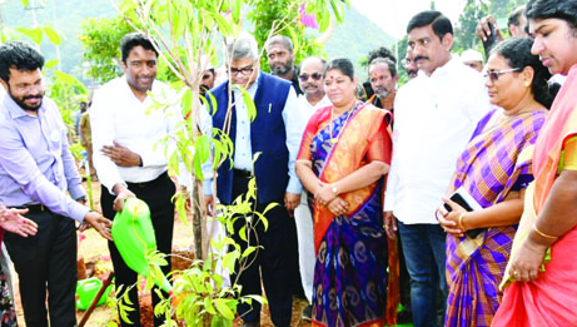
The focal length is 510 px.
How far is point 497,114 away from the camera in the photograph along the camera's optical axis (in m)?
2.47

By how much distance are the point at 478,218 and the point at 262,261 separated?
1838mm

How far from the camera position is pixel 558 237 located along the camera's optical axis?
170cm

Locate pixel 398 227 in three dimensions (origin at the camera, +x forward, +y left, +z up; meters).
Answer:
(3.25, -0.71, -0.41)

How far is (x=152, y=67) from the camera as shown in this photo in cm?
330

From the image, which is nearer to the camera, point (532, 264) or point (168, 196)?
point (532, 264)

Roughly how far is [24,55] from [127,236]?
1334 mm

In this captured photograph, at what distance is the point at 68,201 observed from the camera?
10.0 ft

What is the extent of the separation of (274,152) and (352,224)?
0.77 metres

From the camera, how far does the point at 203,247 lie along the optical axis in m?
1.88

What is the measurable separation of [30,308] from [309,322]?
2.05m

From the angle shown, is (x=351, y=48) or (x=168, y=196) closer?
(x=168, y=196)

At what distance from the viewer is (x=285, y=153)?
371cm

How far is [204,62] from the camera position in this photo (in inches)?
69.6

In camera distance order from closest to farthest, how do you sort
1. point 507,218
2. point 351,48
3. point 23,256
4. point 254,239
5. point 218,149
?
1. point 218,149
2. point 507,218
3. point 23,256
4. point 254,239
5. point 351,48

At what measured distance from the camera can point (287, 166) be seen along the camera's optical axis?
12.3ft

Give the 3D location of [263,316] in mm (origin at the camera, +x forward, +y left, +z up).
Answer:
(4257, 209, -1282)

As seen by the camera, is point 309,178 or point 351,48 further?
point 351,48

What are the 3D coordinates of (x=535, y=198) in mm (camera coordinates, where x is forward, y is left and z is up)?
(1812, -892, -127)

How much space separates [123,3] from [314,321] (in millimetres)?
2496

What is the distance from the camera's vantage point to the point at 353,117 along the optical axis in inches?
133

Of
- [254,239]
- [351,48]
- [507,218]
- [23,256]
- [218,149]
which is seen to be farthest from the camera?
[351,48]

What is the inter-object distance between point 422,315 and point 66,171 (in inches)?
99.1
